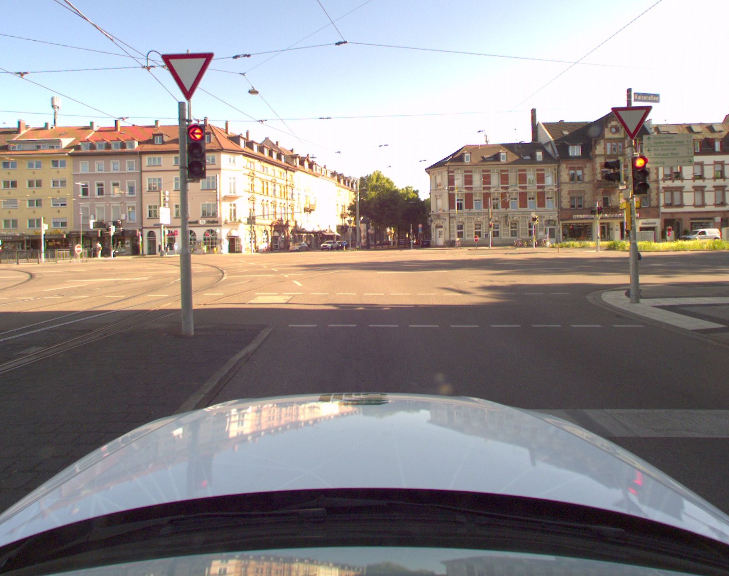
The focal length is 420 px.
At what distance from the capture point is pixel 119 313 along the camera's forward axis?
8195 mm

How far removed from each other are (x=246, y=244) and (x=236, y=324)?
55.0 metres

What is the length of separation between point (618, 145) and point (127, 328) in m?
65.8

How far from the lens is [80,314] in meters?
8.10

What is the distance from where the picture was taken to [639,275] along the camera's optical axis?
1483cm

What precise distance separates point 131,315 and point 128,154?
190 ft

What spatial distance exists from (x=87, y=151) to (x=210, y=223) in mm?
20023

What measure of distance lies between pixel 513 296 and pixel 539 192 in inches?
2076

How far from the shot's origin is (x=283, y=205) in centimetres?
7076

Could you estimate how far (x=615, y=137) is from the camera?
5599cm

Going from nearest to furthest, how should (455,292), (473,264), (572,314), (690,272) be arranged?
(572,314) < (455,292) < (690,272) < (473,264)

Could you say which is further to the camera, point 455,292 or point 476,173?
point 476,173

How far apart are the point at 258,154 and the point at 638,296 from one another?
59.0 meters

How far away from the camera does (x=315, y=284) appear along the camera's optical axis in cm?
1296

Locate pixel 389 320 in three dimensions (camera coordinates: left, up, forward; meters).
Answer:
(-0.42, -0.54, 7.49)

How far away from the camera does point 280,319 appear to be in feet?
24.6

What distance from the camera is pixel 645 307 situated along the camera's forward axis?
8639mm

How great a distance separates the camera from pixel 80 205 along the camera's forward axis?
55704mm

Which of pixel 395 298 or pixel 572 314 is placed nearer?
pixel 572 314

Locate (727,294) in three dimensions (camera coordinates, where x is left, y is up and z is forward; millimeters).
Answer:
(-8038, -87, 9682)

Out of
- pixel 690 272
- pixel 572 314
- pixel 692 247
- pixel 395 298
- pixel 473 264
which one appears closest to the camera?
pixel 572 314

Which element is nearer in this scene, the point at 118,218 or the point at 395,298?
the point at 395,298

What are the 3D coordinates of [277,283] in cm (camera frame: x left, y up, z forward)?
(282, 19, 1334)
